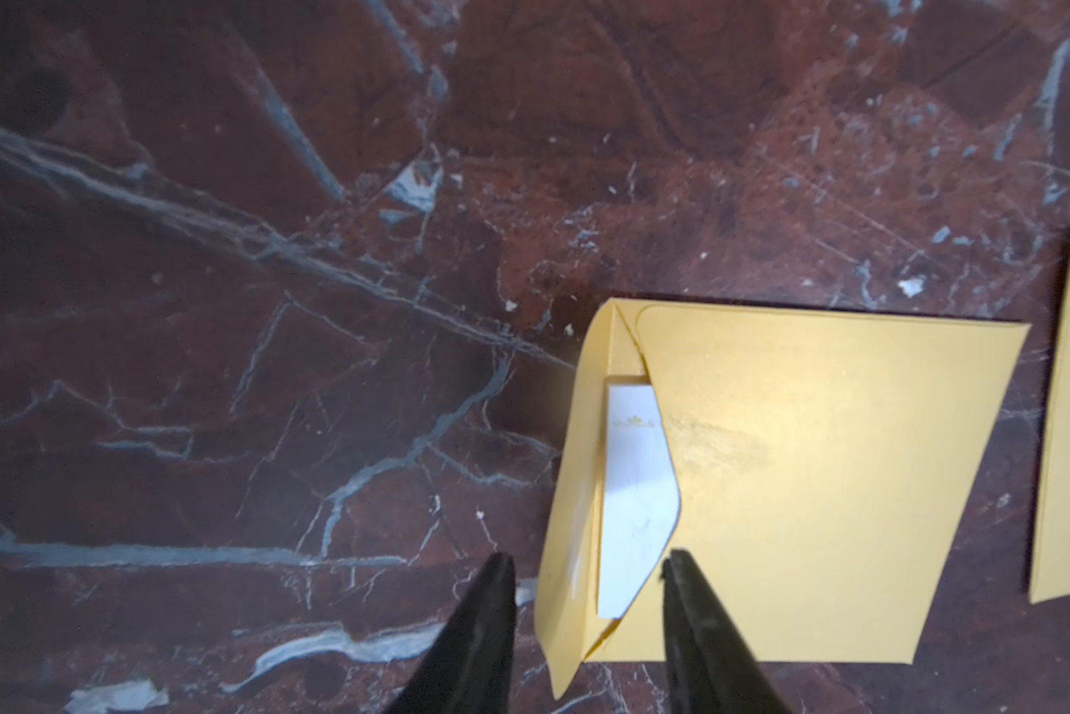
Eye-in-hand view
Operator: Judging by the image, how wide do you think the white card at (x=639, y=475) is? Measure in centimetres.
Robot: 2.1cm
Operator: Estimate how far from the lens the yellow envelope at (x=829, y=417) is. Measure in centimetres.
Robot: 11.6cm
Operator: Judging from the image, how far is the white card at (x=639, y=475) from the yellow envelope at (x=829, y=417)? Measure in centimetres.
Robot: 5.4cm
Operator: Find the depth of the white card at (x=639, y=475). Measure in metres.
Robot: 0.116m
